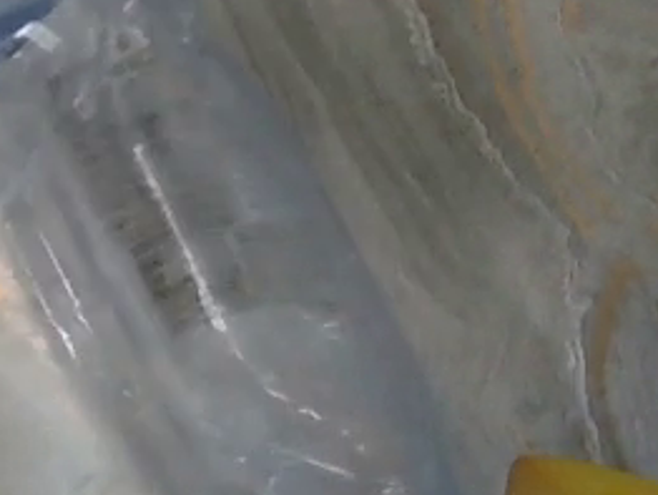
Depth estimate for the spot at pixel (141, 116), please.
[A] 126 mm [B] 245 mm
[A] 126 mm
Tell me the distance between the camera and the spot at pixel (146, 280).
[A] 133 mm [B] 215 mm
[A] 133 mm
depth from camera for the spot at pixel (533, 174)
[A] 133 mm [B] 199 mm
[A] 133 mm
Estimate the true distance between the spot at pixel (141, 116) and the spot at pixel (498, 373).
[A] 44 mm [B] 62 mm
[B] 62 mm
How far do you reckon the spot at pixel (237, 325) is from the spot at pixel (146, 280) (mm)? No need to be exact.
14 mm
